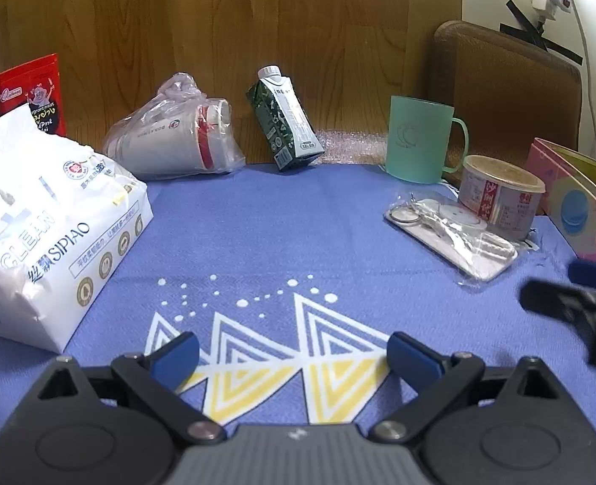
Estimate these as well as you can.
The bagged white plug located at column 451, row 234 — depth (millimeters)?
221 millimeters

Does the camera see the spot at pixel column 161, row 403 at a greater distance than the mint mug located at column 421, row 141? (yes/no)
no

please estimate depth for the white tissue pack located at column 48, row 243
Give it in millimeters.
135 millimeters

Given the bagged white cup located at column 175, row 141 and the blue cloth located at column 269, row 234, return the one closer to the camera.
the blue cloth

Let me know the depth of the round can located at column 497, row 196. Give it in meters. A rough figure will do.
0.23 meters

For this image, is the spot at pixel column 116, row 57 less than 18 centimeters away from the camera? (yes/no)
no

